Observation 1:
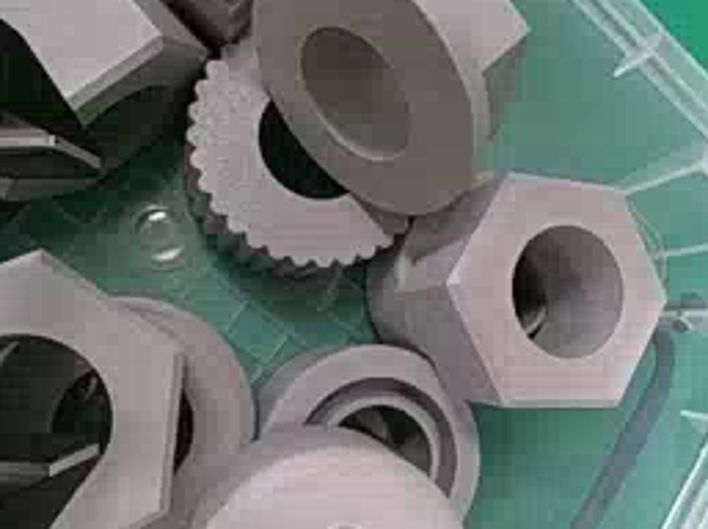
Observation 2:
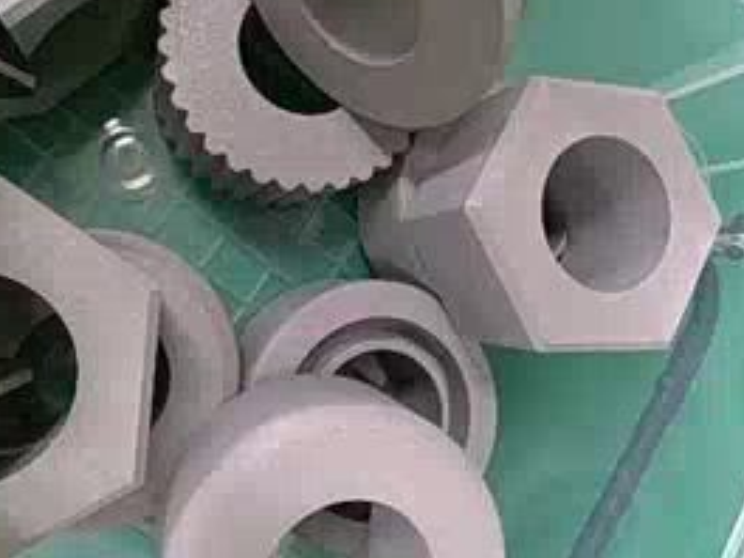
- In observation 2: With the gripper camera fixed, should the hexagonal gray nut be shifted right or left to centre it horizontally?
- left
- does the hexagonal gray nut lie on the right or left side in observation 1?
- right
